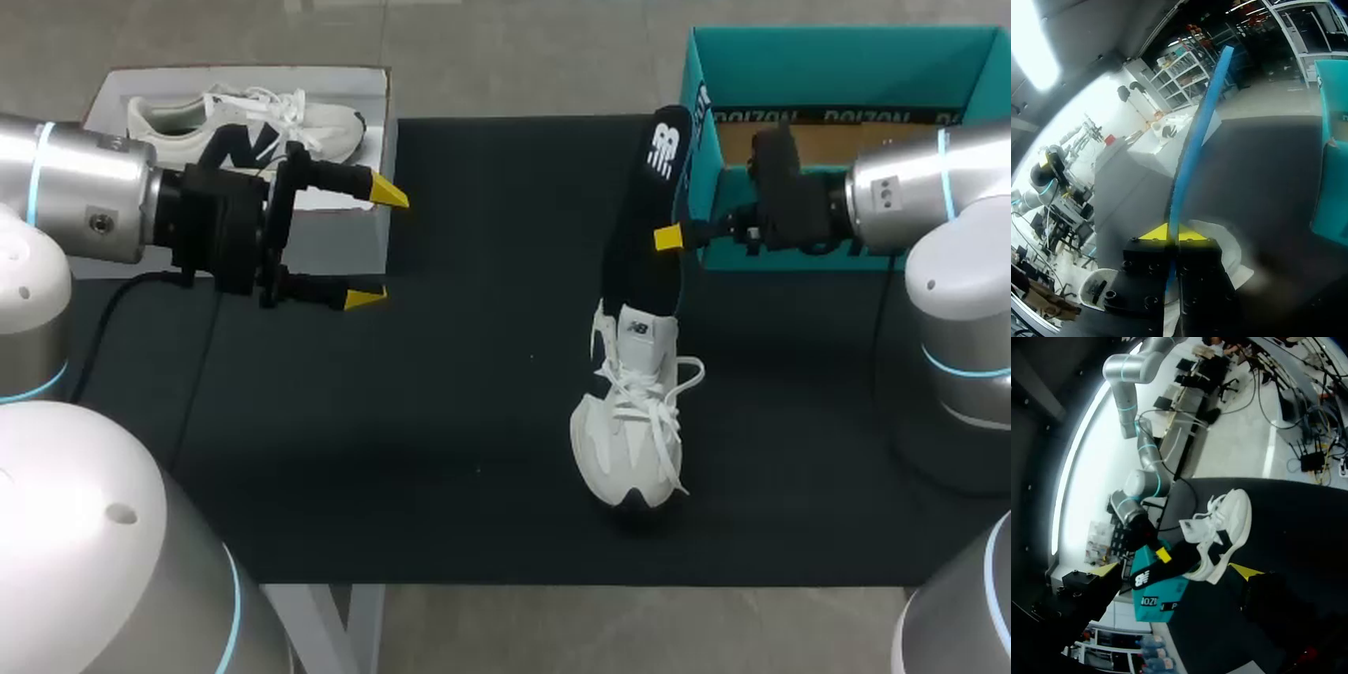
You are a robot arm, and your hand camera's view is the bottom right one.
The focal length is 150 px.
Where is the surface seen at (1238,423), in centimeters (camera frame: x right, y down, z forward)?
(86.2, -118.1, 178.4)

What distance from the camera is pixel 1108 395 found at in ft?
8.15

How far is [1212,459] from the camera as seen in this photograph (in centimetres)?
227.7

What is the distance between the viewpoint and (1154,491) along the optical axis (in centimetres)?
55.3

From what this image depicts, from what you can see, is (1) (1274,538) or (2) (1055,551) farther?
(2) (1055,551)

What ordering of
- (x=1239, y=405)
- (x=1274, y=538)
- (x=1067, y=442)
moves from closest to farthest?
(x=1274, y=538) → (x=1239, y=405) → (x=1067, y=442)

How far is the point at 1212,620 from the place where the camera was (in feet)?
1.09

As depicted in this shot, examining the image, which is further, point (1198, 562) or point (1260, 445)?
point (1260, 445)

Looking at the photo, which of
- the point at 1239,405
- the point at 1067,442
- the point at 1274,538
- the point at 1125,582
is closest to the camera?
the point at 1274,538

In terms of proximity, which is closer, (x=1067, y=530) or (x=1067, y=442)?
(x=1067, y=442)

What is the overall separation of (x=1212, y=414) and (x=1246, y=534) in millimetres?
2848

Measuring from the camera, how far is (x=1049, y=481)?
7.214 ft

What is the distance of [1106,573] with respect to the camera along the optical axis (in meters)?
0.08

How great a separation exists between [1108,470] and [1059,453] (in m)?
1.22

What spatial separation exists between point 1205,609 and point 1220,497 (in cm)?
35.1

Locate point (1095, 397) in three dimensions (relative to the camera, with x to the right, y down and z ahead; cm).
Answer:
(-170.8, -226.4, 209.7)

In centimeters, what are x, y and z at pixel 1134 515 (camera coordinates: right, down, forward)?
(-14.8, 3.4, 47.8)

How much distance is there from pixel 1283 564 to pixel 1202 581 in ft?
0.95

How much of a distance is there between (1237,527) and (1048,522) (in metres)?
3.65

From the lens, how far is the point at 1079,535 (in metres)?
2.87

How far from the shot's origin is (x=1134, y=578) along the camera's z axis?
387mm

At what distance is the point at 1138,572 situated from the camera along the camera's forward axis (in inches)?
15.54

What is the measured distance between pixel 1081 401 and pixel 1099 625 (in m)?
4.60
